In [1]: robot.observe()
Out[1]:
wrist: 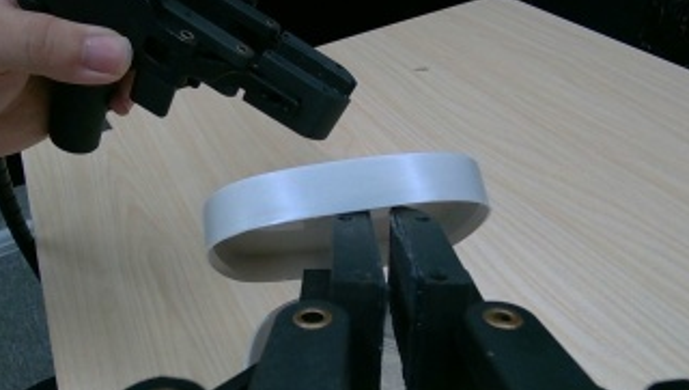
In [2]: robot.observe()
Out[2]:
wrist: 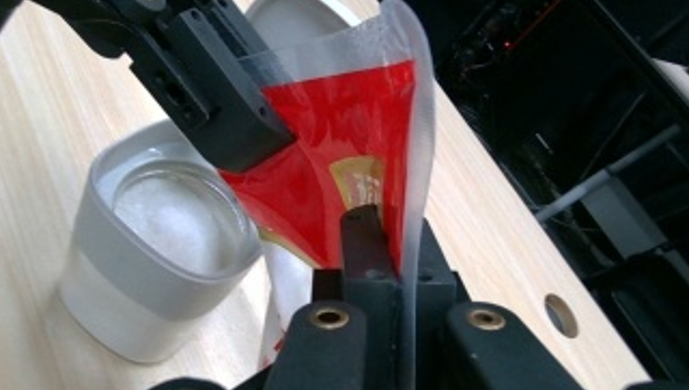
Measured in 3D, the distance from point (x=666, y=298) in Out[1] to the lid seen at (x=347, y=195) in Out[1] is 11 in.
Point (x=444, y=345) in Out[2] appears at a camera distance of 3 in.
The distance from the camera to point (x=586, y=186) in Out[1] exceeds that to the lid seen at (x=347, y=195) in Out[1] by 10 in.
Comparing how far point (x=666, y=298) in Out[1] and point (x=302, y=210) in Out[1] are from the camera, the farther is point (x=666, y=298) in Out[1].
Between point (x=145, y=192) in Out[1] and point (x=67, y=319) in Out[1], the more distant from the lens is point (x=145, y=192) in Out[1].
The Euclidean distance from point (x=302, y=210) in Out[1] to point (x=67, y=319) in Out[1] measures 10 in.
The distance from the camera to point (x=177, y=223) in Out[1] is 13 in.
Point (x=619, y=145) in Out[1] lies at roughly 15 in from the camera.
